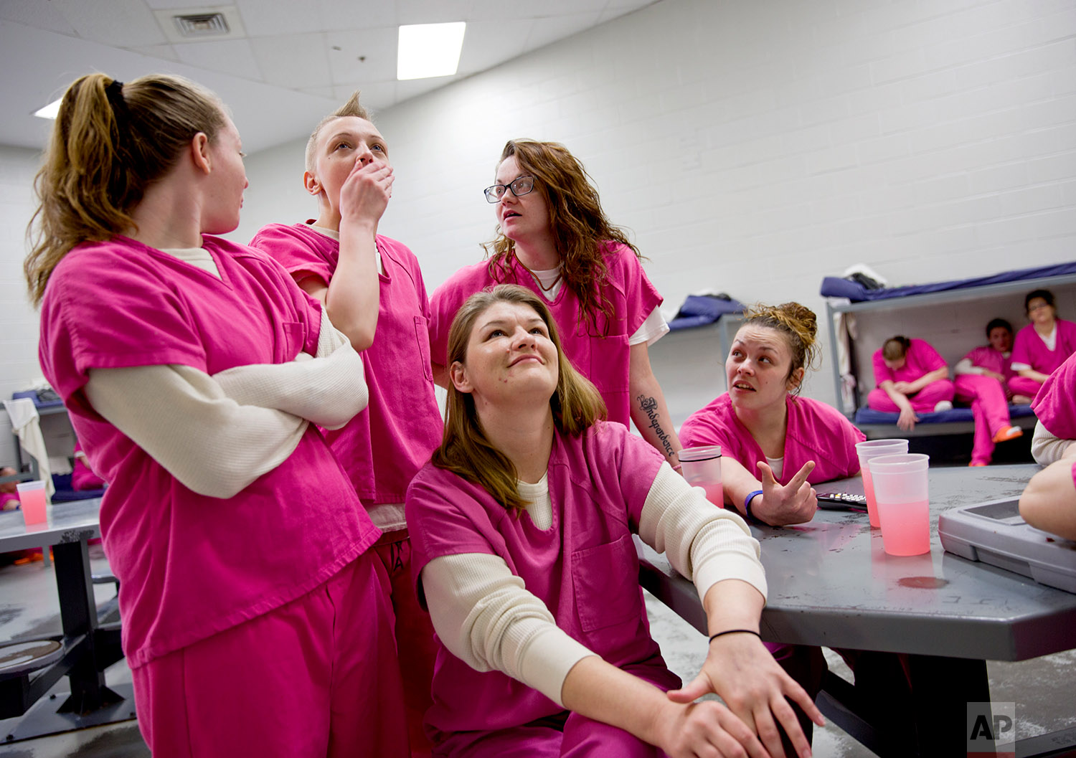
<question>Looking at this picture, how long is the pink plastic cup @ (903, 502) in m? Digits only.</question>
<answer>0.13</answer>
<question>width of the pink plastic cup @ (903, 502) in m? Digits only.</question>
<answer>0.07</answer>
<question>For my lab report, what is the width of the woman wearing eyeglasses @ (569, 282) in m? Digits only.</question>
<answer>0.48</answer>
